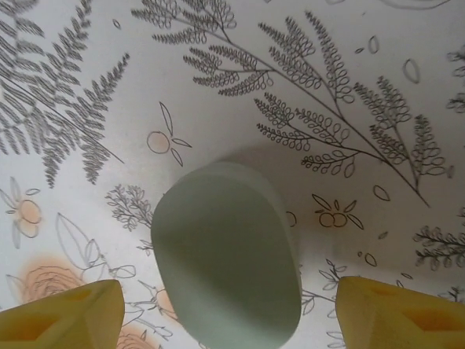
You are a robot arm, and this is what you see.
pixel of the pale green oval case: (225,262)
